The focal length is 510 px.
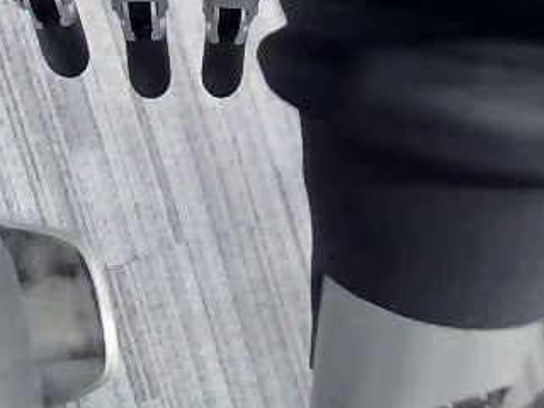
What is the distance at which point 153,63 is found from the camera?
165mm

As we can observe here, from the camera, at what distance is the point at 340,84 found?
61 mm

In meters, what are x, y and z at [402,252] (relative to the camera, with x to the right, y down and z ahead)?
(0.017, 0.006, 0.070)

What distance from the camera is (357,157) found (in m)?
0.07

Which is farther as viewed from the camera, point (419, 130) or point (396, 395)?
point (396, 395)

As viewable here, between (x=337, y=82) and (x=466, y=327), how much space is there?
39 mm

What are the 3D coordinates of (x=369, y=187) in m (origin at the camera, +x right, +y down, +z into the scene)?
(0.013, -0.002, 0.067)

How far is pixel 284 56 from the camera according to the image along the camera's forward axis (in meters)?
0.07

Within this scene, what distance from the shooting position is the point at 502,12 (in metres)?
0.05

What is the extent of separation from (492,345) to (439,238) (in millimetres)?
22

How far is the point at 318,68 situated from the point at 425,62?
0.01 m

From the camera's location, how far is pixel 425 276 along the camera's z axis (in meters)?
0.07

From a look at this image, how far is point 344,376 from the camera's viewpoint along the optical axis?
0.09 metres

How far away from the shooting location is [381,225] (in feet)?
0.23

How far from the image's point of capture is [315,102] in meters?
0.07

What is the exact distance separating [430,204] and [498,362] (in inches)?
1.28

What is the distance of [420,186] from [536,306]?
0.090ft

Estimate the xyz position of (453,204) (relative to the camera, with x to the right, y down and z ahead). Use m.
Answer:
(0.022, 0.000, 0.064)

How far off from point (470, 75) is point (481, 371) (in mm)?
47
